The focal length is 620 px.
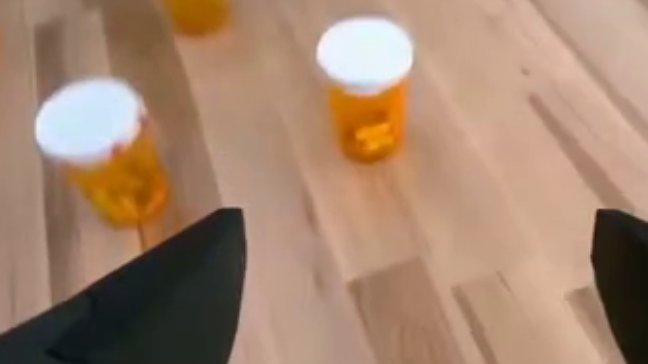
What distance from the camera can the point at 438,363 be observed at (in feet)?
0.890

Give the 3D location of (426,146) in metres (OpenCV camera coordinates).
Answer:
(0.056, -0.020, 0.334)

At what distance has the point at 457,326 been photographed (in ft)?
0.916

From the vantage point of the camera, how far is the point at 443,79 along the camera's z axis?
361 millimetres

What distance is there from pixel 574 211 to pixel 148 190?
0.692 feet

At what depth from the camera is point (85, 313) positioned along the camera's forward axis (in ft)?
0.237

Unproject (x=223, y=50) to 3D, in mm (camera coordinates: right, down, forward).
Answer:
(-62, -83, 390)

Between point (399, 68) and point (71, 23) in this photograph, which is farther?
point (71, 23)

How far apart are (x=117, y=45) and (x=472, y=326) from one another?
0.278m

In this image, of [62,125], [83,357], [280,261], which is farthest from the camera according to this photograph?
[280,261]

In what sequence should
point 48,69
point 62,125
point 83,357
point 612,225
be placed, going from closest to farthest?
point 83,357
point 612,225
point 62,125
point 48,69

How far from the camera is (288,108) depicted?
359 mm

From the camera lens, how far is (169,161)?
34.5 cm

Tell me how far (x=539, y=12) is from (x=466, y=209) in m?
0.158

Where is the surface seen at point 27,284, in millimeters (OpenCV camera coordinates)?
(-140, 48, 312)

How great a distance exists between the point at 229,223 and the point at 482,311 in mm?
205

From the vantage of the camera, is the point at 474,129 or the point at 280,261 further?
the point at 474,129

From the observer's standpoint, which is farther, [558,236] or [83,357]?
[558,236]

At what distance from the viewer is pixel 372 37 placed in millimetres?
292

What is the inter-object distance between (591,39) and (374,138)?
161 mm

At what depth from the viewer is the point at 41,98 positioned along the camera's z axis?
0.380 metres

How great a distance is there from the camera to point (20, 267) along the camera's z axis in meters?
0.317

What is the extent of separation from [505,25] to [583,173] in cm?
11.7
